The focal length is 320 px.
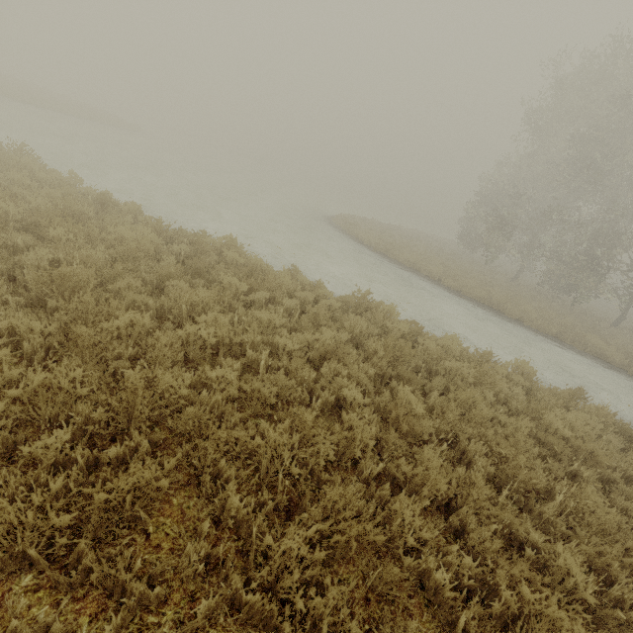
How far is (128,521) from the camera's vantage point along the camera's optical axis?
2.73m

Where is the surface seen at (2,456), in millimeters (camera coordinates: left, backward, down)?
(2787, -2809, 1242)

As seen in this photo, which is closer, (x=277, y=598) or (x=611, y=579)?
(x=277, y=598)

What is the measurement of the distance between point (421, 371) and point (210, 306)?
454 cm

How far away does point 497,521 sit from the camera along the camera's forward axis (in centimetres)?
376

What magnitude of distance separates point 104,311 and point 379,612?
4.77m

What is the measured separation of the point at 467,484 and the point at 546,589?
1156mm

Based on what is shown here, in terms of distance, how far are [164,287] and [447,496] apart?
235 inches

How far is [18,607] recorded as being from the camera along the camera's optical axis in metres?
2.01

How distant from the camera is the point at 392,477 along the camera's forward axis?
4.02 meters

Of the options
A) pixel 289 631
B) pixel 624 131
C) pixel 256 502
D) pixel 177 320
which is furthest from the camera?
pixel 624 131

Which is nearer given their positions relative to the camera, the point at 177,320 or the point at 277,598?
the point at 277,598

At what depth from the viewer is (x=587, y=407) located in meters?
7.12

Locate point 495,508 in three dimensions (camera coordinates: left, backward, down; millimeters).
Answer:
(-2150, -3812, 2317)

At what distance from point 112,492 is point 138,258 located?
519 centimetres

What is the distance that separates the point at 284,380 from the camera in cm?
451

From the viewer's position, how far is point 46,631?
205cm

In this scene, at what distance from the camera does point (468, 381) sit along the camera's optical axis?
6473mm

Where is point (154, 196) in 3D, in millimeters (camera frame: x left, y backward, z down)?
(7329, -14344, -5446)

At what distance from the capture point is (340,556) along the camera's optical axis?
2857 mm

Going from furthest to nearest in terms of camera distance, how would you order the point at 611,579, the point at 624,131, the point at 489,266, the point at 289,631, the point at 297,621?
the point at 489,266 → the point at 624,131 → the point at 611,579 → the point at 297,621 → the point at 289,631

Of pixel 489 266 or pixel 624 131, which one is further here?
pixel 489 266
